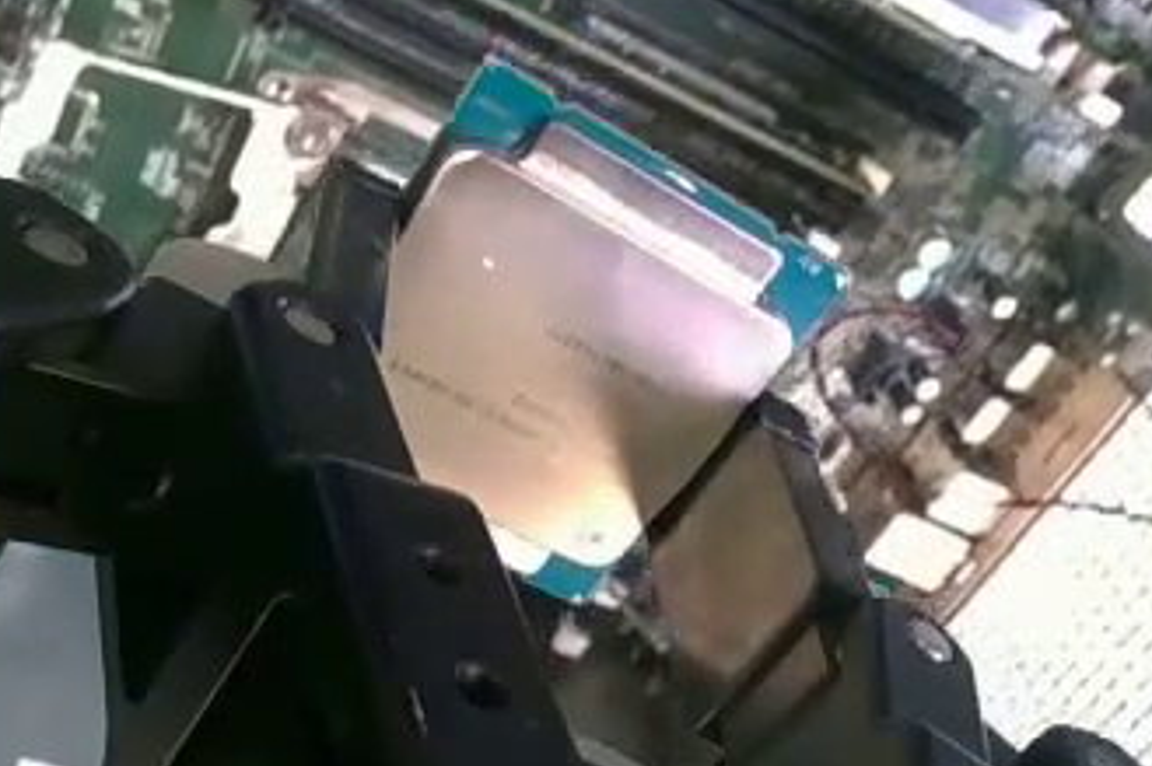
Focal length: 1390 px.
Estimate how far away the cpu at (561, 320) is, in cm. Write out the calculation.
Real size ≈ 4.2 cm
Edges: (411, 192), (712, 449)
Size in pixels = √((712 - 411)² + (449 - 192)²) = 396 px
Depth = focal length · real size / size in pixels = 1390 · 4.2 / 396 = 14.7 cm
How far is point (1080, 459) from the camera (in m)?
0.340
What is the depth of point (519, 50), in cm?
31.7
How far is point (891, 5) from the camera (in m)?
0.245
